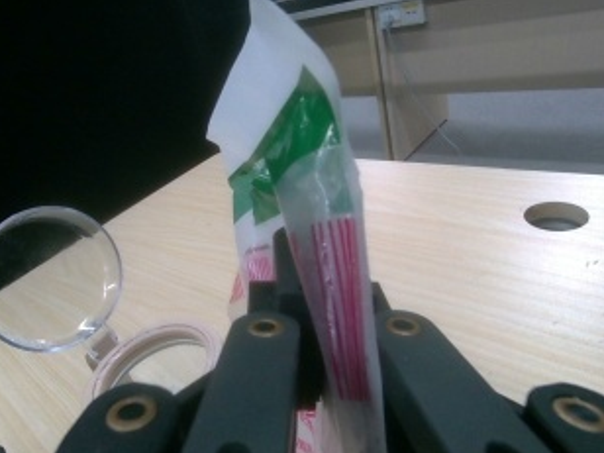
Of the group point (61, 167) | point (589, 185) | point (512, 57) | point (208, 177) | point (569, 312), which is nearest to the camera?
point (569, 312)

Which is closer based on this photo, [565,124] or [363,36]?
[363,36]

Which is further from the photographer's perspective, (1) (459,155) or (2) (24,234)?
(1) (459,155)

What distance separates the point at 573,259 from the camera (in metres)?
0.35

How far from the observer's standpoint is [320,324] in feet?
0.25

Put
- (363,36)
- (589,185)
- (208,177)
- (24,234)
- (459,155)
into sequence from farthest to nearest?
(459,155) > (363,36) > (208,177) > (589,185) > (24,234)

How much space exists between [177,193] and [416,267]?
0.39m

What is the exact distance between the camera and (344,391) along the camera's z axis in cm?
7.1

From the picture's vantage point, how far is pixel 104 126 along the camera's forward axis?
944 millimetres

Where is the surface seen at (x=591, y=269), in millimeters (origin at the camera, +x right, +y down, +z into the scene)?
(215, 32, 336)

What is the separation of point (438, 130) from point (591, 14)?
0.81 metres

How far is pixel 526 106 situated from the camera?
1916 millimetres

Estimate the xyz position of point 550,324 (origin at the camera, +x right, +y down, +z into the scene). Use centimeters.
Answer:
(16.8, 6.7, 30.3)

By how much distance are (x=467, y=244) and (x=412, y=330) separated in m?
0.34

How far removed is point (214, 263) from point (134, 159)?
67.4 centimetres

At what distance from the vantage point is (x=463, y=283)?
0.35 meters

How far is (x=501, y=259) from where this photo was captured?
1.196ft

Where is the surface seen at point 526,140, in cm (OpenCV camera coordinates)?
(84.4, -32.7, 168.0)

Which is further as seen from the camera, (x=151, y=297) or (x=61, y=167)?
(x=61, y=167)

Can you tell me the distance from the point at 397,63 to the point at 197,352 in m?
1.49

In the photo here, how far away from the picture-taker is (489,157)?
163.4 cm

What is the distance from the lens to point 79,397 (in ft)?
1.09

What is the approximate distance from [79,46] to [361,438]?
3.471 ft
